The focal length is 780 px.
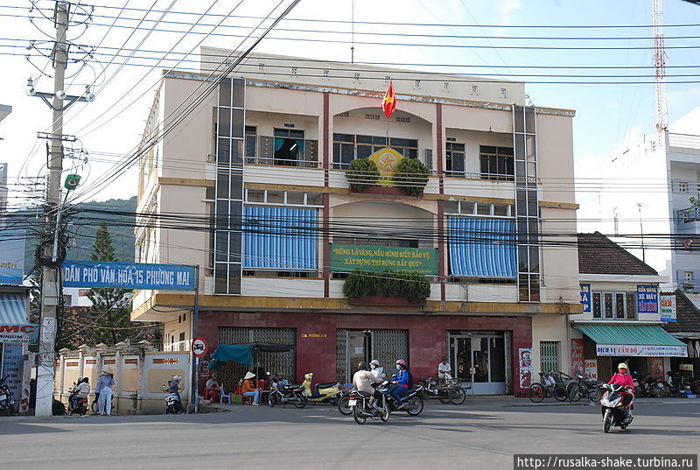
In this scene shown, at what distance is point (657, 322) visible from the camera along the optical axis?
112ft

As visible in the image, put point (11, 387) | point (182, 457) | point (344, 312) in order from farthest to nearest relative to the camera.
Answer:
point (344, 312) > point (11, 387) > point (182, 457)

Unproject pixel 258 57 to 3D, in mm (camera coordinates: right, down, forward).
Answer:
(-4151, -8064, 35312)

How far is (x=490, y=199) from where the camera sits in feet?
108

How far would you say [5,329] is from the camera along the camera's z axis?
81.3ft

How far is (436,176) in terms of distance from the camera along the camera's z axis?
105ft

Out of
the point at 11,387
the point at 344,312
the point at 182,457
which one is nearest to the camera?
the point at 182,457

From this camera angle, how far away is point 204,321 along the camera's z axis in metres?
29.0

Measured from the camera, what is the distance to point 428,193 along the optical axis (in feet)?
105

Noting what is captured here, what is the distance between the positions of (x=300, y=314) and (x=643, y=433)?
16.7m

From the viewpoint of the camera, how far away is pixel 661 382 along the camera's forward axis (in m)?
32.4

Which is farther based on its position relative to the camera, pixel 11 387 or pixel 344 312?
pixel 344 312

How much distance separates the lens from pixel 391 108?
2962 centimetres

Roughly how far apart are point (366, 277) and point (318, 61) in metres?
11.8

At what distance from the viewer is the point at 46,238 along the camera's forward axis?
22.6 meters

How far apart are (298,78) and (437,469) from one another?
88.4 feet

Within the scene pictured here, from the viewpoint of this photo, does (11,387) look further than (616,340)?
No

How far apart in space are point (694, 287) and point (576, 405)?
85.4ft

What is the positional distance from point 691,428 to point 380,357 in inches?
625

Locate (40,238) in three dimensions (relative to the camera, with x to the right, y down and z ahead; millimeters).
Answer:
(-9215, 104, 23172)

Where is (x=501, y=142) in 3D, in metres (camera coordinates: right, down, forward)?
(6.82, -4.17, 34.94)

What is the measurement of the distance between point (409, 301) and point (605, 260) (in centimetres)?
1028
